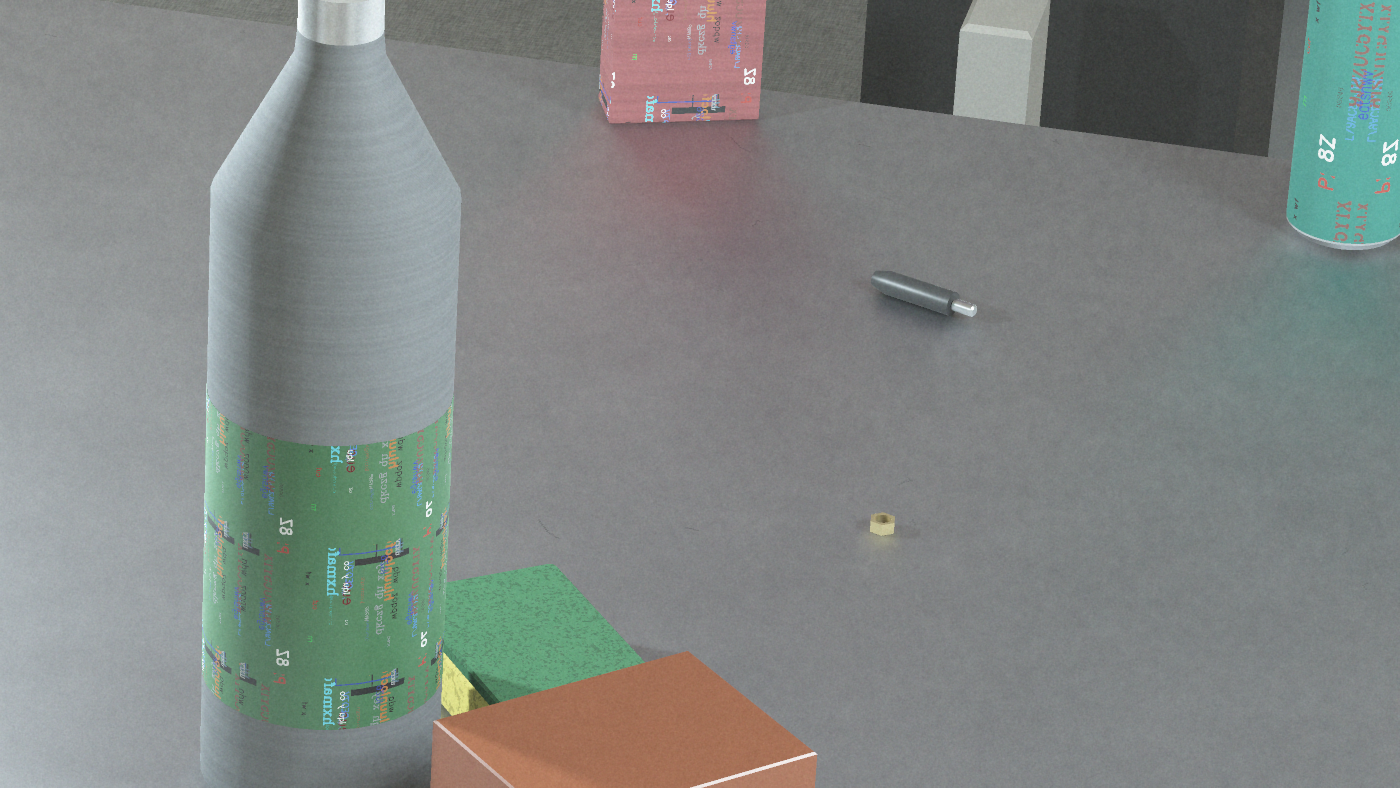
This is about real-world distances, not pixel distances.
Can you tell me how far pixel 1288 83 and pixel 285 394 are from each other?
280.9cm

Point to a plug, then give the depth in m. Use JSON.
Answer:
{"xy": [921, 293], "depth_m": 2.507}

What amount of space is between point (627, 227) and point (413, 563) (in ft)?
1.712

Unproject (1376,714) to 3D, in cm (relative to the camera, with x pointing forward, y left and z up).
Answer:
(221.7, -25.9, -12.2)

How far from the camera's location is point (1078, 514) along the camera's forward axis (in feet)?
7.710

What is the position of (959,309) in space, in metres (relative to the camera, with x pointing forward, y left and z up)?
(2.501, -0.112, 0.036)

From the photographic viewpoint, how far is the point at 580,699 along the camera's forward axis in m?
2.054

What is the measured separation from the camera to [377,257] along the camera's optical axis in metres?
2.003

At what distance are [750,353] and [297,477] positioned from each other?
0.458 m

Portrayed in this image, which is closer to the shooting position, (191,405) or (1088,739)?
(1088,739)

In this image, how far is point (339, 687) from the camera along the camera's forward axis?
2.077 metres

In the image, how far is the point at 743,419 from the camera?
2.409 meters

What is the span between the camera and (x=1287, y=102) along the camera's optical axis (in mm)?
4759

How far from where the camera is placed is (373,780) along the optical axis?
210.0 centimetres

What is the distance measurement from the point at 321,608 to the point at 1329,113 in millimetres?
678

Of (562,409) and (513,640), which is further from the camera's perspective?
(562,409)

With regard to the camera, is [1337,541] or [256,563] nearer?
[256,563]

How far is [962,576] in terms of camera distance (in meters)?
2.298
